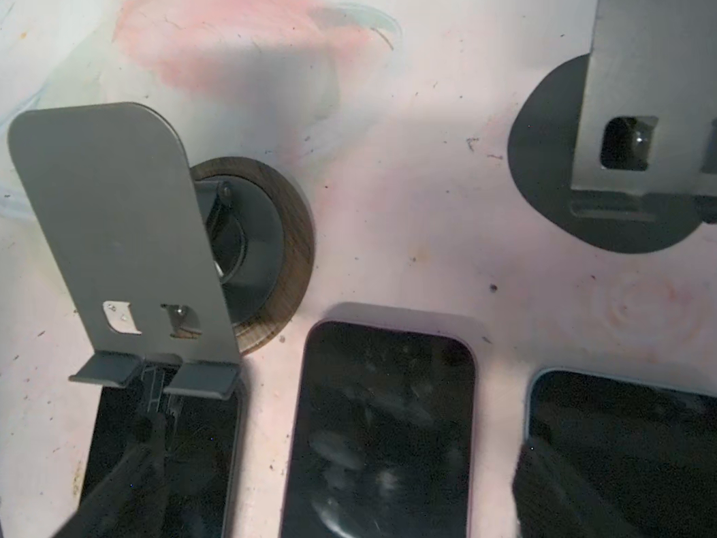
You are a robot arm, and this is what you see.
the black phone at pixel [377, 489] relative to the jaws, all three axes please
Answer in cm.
Right 2.0 centimetres / down 8.6 centimetres / forward 5.1 centimetres
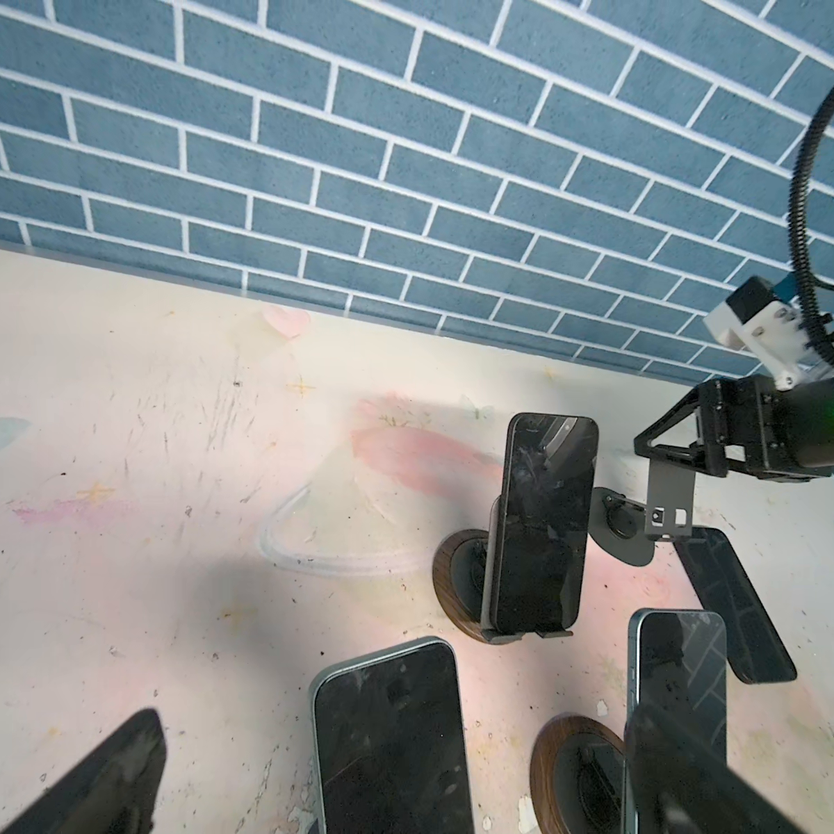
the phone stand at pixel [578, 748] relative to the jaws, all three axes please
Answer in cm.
Right 13.8 centimetres / down 23.9 centimetres / forward 15.1 centimetres
